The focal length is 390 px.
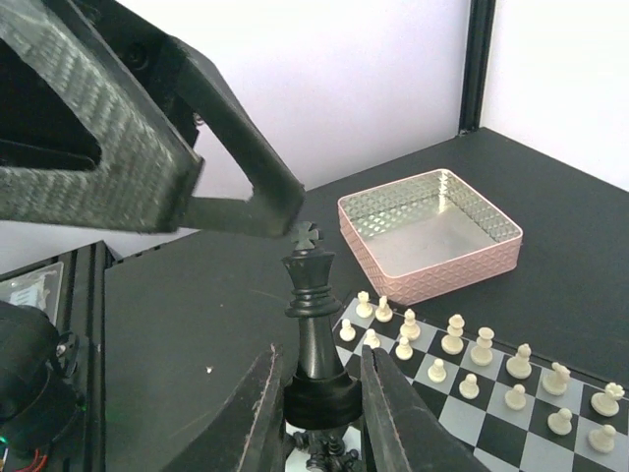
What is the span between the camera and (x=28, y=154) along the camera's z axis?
109 mm

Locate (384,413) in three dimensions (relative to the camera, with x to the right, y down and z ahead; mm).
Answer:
(12, 29, 63)

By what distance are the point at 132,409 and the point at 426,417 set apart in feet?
1.33

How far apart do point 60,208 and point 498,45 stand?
2.560 ft

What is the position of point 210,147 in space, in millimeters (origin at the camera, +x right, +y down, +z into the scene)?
(-159, -143, 612)

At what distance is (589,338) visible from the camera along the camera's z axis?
1.219 ft

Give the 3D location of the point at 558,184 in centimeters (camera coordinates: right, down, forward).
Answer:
(37.3, -7.9, 57.2)

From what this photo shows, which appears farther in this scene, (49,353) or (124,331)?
(124,331)

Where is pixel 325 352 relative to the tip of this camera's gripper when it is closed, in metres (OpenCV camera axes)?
(0.001, -0.008, -0.011)

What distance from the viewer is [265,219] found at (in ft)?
0.36

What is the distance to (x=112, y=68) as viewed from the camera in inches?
2.64

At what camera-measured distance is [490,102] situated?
731mm

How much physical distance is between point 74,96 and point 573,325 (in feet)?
1.50

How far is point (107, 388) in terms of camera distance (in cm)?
40.8

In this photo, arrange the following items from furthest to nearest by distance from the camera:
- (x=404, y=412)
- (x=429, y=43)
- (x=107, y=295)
(x=429, y=43) > (x=107, y=295) > (x=404, y=412)

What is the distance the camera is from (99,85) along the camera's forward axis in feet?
0.22

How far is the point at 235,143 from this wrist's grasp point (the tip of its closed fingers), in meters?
0.07

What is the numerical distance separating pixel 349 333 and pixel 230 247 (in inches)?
9.80

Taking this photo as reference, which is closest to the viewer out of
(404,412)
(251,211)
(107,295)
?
(404,412)

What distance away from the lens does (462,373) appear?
34.6 cm

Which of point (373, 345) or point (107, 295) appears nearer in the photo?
point (373, 345)

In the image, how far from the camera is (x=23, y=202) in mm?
73

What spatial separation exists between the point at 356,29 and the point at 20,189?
0.63 metres

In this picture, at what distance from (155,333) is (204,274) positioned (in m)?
0.10

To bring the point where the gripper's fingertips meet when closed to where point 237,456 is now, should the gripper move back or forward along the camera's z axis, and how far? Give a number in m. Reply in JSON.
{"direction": "back", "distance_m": 0.043}

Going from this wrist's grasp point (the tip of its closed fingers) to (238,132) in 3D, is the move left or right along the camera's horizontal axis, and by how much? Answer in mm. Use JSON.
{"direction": "left", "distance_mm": 24}
